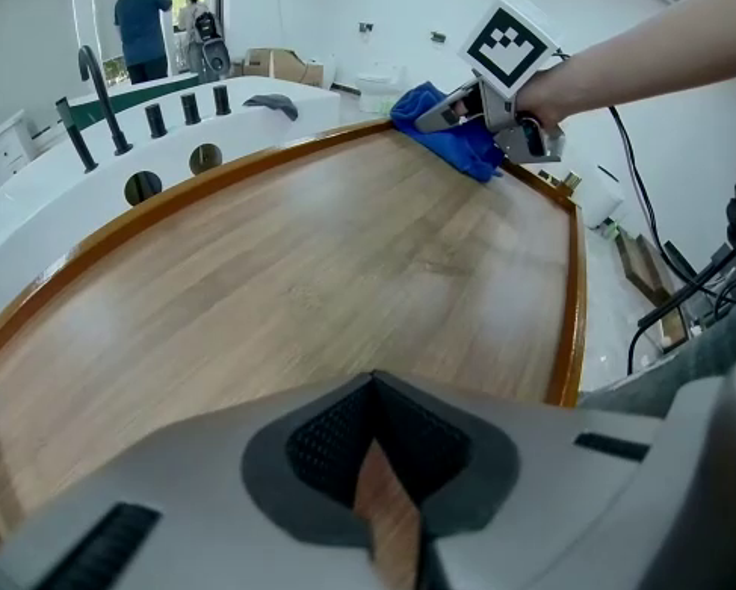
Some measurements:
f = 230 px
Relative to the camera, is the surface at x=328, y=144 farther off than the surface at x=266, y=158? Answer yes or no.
Yes
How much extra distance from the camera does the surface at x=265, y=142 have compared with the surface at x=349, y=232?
18.9 in
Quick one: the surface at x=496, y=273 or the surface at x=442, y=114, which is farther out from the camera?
The surface at x=442, y=114
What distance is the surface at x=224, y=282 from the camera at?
4.9 in
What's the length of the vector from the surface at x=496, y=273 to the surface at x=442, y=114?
7.6 in
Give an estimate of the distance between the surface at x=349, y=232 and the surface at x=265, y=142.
29.7 in
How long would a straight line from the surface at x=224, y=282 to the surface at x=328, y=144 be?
7.1 in
